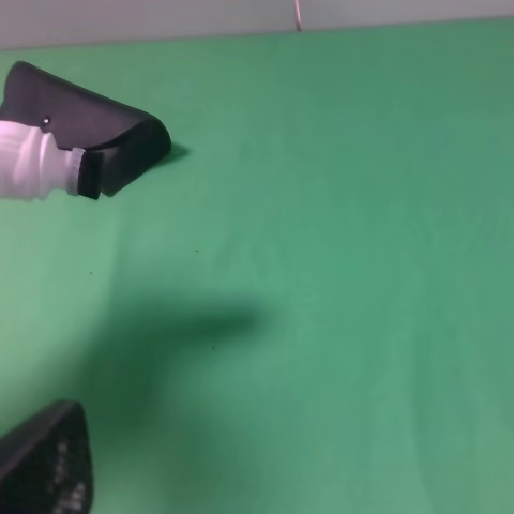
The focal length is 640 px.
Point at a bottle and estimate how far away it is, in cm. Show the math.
Pixel: (11, 174)
Opposite edges: (35, 127), (35, 197)
Span in the image = 197 - 127 = 70 px
Actual span ≈ 3.6 cm
Depth = focal length · actual span / span in the image = 640 · 3.6 / 70 = 32.9 cm
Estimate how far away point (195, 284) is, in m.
0.461
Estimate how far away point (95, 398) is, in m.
0.409
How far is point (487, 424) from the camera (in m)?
0.368
